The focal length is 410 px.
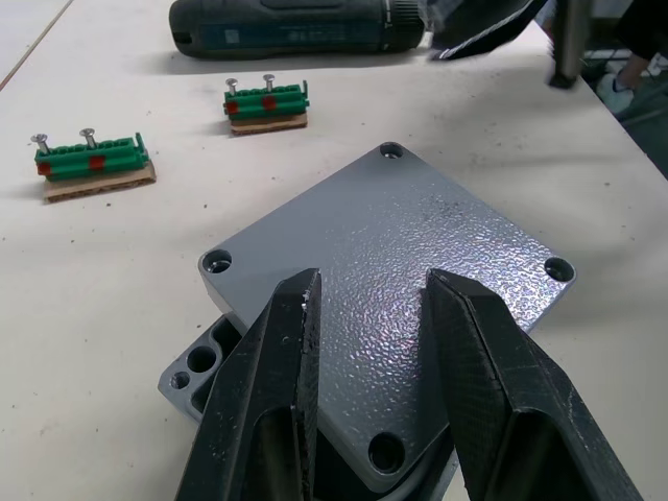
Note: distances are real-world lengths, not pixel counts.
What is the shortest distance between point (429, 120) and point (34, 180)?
22.1cm

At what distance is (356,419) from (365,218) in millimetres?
58

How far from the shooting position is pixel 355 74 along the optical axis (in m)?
0.28

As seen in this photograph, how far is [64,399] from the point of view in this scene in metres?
0.14

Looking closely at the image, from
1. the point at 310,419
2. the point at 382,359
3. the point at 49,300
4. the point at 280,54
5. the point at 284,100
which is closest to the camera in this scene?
the point at 310,419

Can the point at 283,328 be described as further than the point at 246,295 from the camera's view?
No

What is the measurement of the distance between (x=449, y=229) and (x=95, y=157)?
0.568ft

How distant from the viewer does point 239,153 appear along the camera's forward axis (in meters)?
0.23

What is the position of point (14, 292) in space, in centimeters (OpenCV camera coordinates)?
(-13.1, 1.8, 16.5)

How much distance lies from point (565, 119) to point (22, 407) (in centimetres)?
31.4

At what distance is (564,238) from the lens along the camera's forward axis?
0.20m

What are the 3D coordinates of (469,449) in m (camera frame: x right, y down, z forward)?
(0.024, 0.035, 0.072)

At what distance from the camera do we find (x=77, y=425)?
134mm

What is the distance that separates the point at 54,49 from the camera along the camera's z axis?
0.949ft

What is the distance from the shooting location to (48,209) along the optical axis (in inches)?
7.64

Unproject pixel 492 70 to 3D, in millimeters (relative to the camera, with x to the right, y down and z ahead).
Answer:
(114, -130, 296)

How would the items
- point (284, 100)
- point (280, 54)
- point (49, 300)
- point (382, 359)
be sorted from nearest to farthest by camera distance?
1. point (382, 359)
2. point (49, 300)
3. point (284, 100)
4. point (280, 54)

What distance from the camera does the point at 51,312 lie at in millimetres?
160

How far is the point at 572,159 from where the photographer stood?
0.24 metres

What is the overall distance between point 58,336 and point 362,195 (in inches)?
4.99

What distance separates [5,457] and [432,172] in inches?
6.43

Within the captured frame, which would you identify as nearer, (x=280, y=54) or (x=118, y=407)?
(x=118, y=407)

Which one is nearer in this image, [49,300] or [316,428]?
[316,428]
